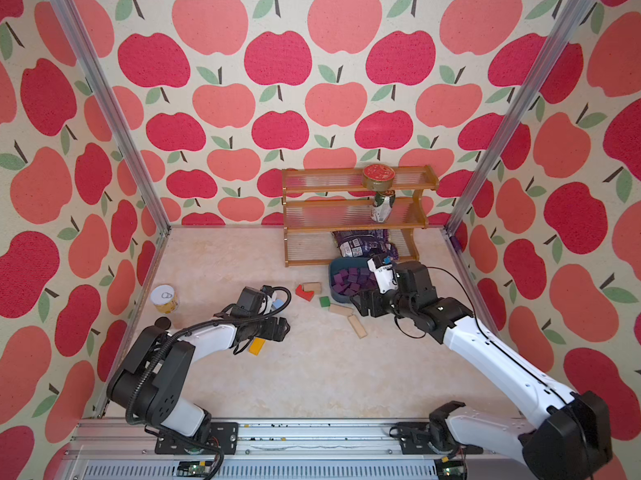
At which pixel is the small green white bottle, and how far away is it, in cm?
(382, 202), 95.9 cm
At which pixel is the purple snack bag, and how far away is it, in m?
(351, 243), 1.085 m
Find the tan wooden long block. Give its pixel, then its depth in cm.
(361, 333), 93.5 cm
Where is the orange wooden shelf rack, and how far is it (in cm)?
(329, 213), 121.8 cm
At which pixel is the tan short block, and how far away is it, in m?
(317, 287), 1.028 m
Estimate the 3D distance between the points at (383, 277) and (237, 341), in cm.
38.2
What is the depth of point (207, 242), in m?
1.187
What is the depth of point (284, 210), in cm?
104.3
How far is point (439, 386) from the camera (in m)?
0.836
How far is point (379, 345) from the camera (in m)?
0.915
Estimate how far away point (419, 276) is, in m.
0.610
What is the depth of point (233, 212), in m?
1.224
